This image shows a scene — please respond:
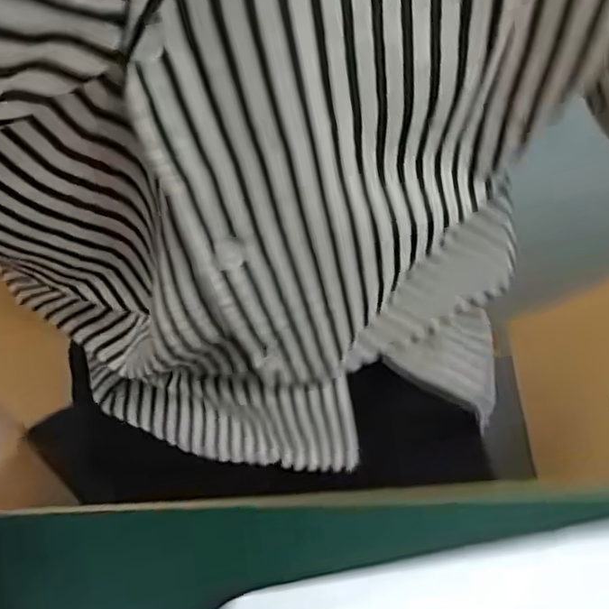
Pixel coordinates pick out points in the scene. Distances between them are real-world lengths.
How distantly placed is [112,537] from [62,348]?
0.530 meters

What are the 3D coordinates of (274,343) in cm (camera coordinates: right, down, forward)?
(-1.6, 2.1, 33.6)

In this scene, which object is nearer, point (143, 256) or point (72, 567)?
point (143, 256)

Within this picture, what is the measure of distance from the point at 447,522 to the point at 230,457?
0.252 meters

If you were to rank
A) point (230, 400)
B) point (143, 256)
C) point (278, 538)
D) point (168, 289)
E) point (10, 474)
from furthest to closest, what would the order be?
point (10, 474)
point (278, 538)
point (230, 400)
point (143, 256)
point (168, 289)

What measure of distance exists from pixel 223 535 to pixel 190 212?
36.5 cm

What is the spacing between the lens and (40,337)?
94.2 centimetres

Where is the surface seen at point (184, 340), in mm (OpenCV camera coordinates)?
(-60, 19, 315)

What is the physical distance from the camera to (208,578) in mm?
503

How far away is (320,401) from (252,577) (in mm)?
207

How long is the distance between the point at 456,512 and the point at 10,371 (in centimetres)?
65.1

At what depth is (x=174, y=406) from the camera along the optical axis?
0.459 m

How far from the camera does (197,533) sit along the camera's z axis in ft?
1.691

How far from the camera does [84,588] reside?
0.454 m

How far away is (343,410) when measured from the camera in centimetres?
42.3

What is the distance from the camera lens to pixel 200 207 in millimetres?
247

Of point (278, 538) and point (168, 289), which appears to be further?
point (278, 538)

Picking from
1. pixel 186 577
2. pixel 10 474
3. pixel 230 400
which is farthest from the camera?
pixel 10 474

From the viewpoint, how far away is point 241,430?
451 millimetres

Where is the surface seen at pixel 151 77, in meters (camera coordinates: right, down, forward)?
(-0.047, -0.068, 0.206)

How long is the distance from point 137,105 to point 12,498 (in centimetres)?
75.6

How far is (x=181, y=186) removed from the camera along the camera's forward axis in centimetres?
23.7

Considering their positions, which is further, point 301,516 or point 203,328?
point 301,516
